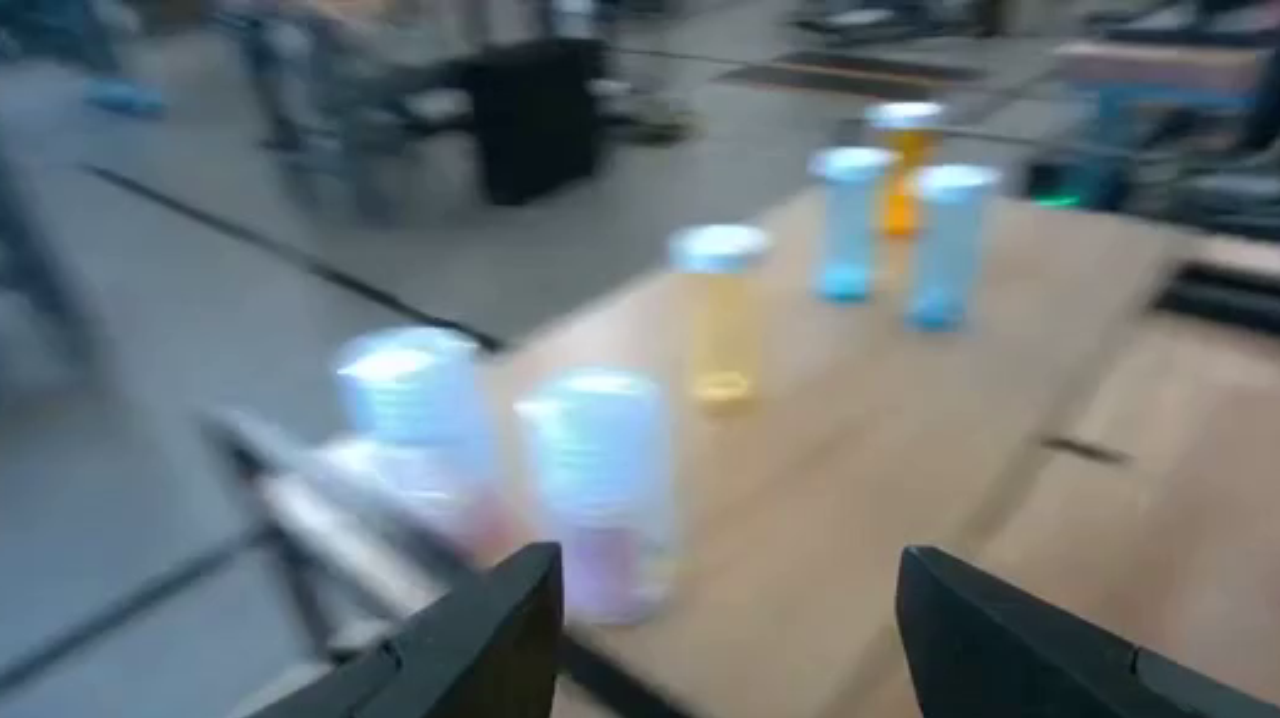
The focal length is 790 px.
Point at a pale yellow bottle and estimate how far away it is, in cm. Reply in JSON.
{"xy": [714, 252], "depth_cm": 25.9}
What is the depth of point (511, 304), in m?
2.578
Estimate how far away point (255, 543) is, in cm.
172.2
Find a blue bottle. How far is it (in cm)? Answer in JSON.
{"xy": [851, 167], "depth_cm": 32.5}
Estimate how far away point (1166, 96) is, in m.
1.412
